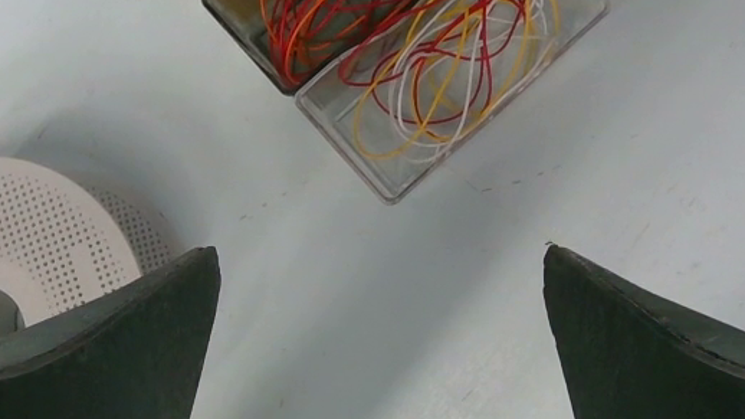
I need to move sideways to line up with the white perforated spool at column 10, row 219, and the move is 8.1in to the left.
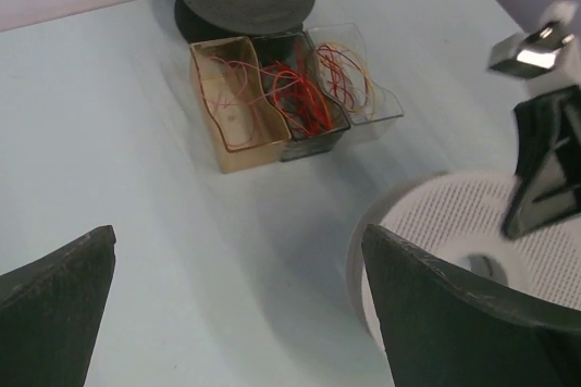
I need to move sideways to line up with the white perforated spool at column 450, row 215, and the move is 7.1in to the right.
